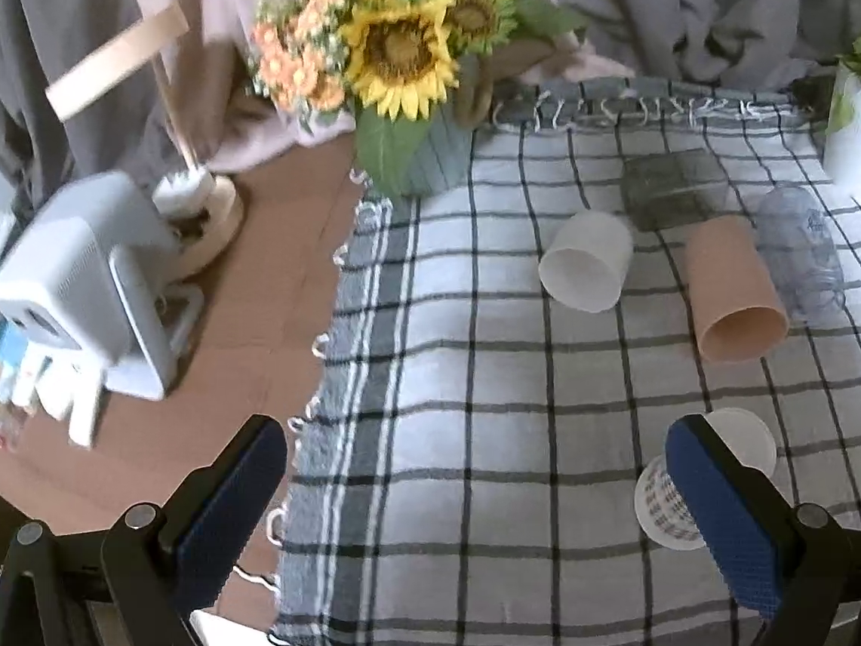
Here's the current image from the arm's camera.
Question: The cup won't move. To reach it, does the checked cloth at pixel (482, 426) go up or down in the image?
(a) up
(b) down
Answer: a

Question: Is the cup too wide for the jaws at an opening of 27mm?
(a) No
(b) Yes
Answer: b

